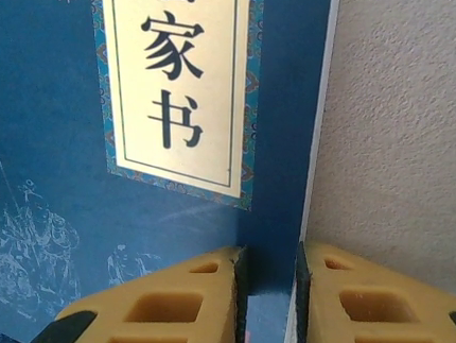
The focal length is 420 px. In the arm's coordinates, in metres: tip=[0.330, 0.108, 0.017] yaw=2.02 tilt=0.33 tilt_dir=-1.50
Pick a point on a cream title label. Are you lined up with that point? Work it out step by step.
Cream title label: at (173, 20)
Where the gripper would land: (278, 272)
Gap right in the picture ≈ -0.017 m
Gap up in the picture ≈ 0.056 m
Picture right, in the arm's axes = (cos(yaw), sin(yaw)) = (cos(2.02), sin(2.02)) = (-0.434, 0.901)
Picture up, in the arm's axes = (-sin(yaw), cos(yaw)) = (-0.901, -0.434)
Move = gap right × picture right + gap up × picture up = -0.017 × (-0.434, 0.901) + 0.056 × (-0.901, -0.434) = (-0.043, -0.040) m
New position = tip + move = (0.330, 0.108) + (-0.043, -0.040) = (0.287, 0.068) m
Distance to move = √((-0.043)² + (-0.040)²) = 0.059 m
Lined up (within 0.02 m)? 0.059 ≥ 0.02, so no
